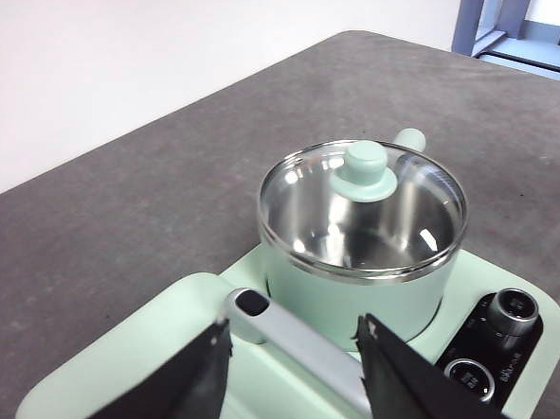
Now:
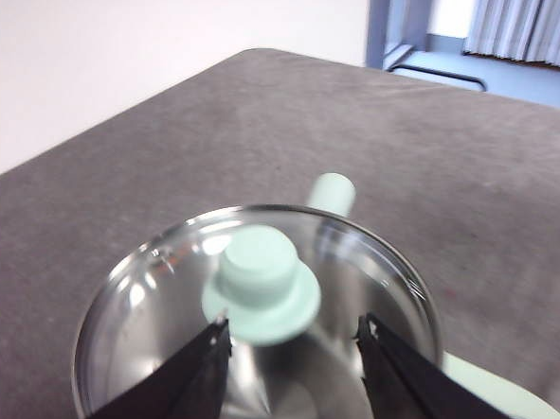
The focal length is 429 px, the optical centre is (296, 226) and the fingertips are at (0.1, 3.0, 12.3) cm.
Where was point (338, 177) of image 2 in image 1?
[416, 132]
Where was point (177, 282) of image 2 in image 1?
[312, 179]
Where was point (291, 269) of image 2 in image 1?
[384, 164]
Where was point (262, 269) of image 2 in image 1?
[369, 159]
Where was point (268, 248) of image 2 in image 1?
[374, 150]
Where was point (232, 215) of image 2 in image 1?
[343, 144]
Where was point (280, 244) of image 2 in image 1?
[381, 150]
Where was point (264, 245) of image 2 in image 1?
[372, 148]
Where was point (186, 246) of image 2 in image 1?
[318, 159]
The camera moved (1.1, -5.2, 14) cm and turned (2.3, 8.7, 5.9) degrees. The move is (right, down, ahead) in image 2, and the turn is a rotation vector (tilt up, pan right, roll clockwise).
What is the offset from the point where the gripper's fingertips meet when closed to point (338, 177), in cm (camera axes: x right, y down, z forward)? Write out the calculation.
In image 1: (416, 132)
Lens distortion: small
With the camera's turn undone = (416, 132) rotated by (-2.3, -8.7, -5.9) degrees = (339, 144)
Parallax in y = 144 − 177 = -33 px
Pixels from centre = 144 − 226 = -82 px
Depth = (focal length × move down − pixels from centre × move ahead) / parallax = (429 × (-5.2) − (-82) × 14) / (-33) = (-2230.8 − (-1148)) / (-33) = -1082.8 / (-33) = 32.8 cm
Right of the camera = (x − centre x) × depth / focal length = (338 − 296) × 32.8 / 429 = 3.2 cm
Down from the camera = (y − centre y) × depth / focal length = (177 − 226) × 32.8 / 429 = -3.7 cm
From the fingertips = (right, down, depth) − fingertips = (3.2, -3.7, 32.8) − (0.1, 3.0, 12.3) = (3.1, -6.7, 20.5) cm
If I closed now, would that point be between the fingertips? no
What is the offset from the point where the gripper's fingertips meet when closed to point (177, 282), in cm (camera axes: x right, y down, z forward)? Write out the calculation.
In image 1: (312, 179)
Lens distortion: small
With the camera's turn undone = (312, 179) rotated by (-2.3, -8.7, -5.9) degrees = (243, 198)
Parallax in y = 198 − 282 = -84 px
Pixels from centre = 198 − 226 = -28 px
Depth = (focal length × move down − pixels from centre × move ahead) / parallax = (429 × (-5.2) − (-28) × 14) / (-84) = (-2230.8 − (-392)) / (-84) = -1838.8 / (-84) = 21.9 cm
Right of the camera = (x − centre x) × depth / focal length = (177 − 296) × 21.9 / 429 = -6.1 cm
Down from the camera = (y − centre y) × depth / focal length = (282 − 226) × 21.9 / 429 = 2.9 cm
From the fingertips = (right, down, depth) − fingertips = (-6.1, 2.9, 21.9) − (0.1, 3.0, 12.3) = (-6.2, -0.1, 9.6) cm
If I closed now, would that point be between the fingertips? no
